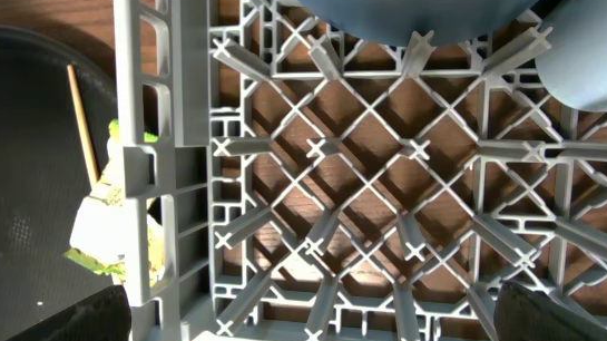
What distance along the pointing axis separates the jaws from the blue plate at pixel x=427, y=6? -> 13 centimetres
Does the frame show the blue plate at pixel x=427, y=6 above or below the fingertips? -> above
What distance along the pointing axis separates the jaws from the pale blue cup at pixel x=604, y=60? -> 12 centimetres
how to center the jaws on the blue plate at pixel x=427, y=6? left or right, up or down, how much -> right by 6 centimetres, then up by 8 centimetres
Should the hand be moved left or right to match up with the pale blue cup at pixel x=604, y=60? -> right
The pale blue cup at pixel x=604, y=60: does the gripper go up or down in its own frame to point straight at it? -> up
